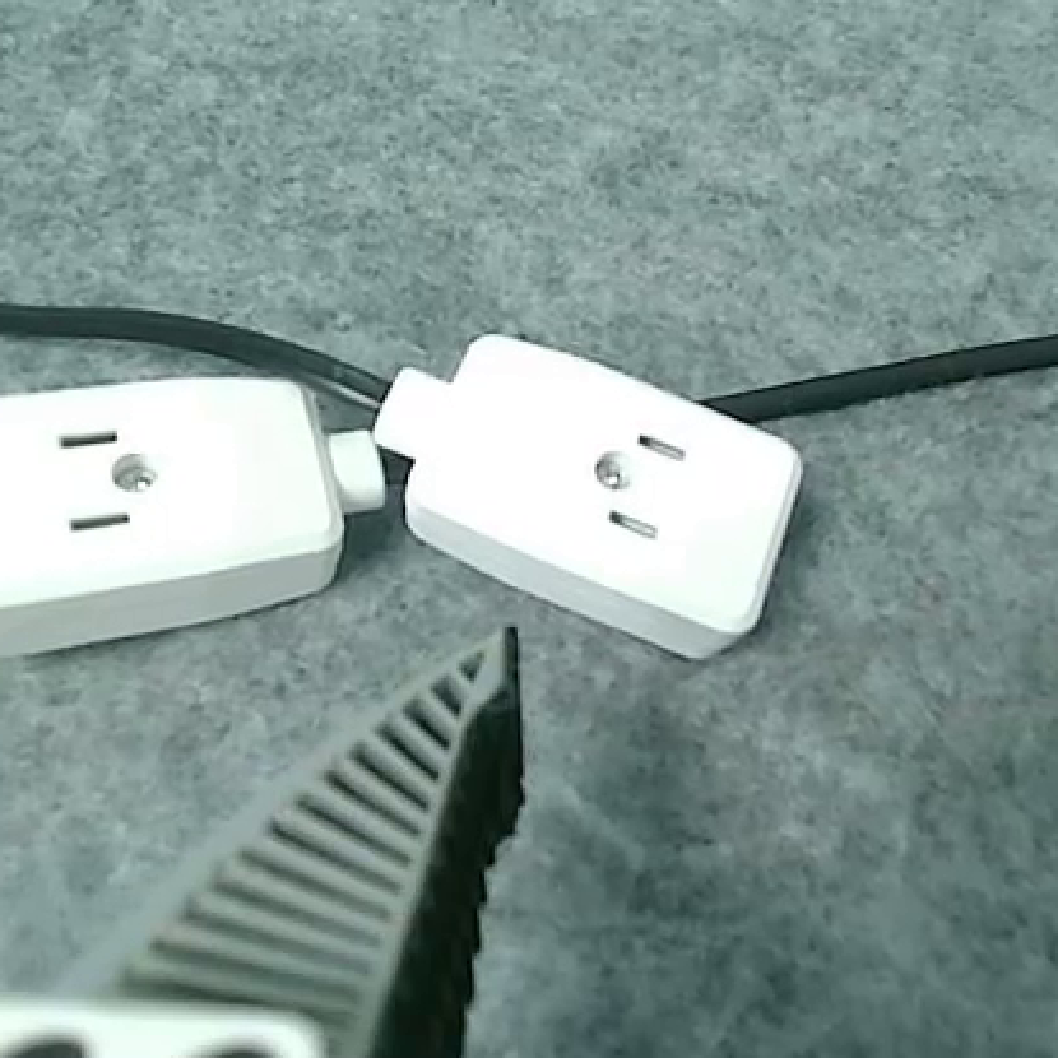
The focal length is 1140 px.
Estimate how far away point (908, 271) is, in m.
0.17
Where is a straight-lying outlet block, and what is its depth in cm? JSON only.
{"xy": [118, 503], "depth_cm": 13.1}
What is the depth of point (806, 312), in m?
0.17
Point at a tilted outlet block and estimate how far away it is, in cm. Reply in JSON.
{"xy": [602, 493], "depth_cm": 13.9}
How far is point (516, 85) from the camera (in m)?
0.18
